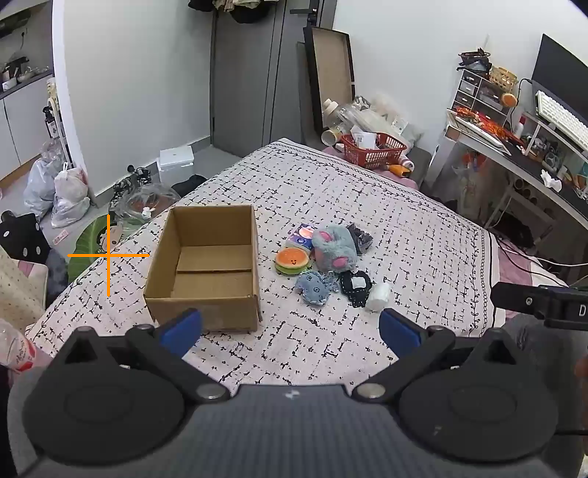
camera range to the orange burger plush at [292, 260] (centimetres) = 48
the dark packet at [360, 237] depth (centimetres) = 53
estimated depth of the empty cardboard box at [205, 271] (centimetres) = 47
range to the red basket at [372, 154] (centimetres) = 79
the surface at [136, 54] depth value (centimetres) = 94
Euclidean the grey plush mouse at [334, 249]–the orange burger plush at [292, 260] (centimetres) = 8
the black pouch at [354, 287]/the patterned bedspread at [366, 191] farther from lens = patterned bedspread
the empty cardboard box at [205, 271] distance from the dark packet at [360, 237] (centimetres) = 30
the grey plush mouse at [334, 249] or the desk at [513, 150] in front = grey plush mouse
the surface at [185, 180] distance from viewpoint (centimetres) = 137
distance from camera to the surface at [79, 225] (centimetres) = 110
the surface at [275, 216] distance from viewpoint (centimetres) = 60
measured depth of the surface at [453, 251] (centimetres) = 57
